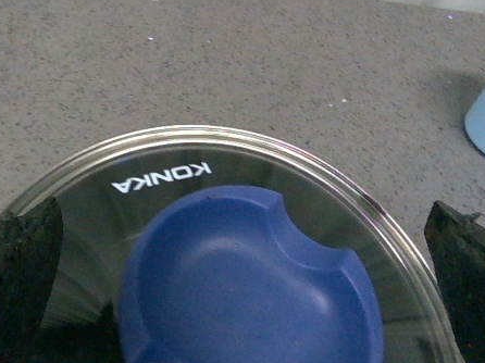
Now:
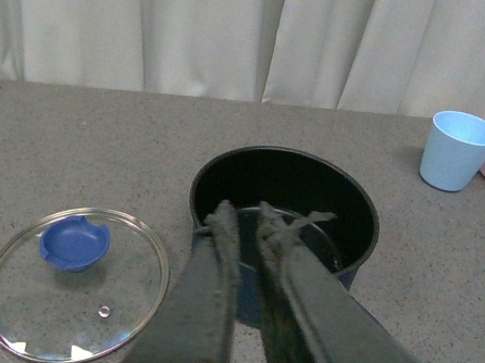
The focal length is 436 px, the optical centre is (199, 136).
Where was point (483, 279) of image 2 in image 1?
out of view
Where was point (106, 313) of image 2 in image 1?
out of view
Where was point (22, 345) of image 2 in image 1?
out of view
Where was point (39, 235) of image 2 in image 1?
out of view
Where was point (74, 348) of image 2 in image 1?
out of view
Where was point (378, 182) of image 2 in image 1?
[397, 147]
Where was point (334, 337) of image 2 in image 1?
on the gripper
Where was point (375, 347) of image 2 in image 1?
on the gripper
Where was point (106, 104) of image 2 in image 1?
out of view
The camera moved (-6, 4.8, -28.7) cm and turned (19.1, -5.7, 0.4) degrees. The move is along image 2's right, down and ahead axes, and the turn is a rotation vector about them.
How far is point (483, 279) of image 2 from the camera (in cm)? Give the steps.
Same point in image 1: out of view, so can't triangulate
Depth ≈ 44.1 cm
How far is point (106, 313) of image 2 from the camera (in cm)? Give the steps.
Same point in image 1: out of view, so can't triangulate
Depth ≈ 37.7 cm
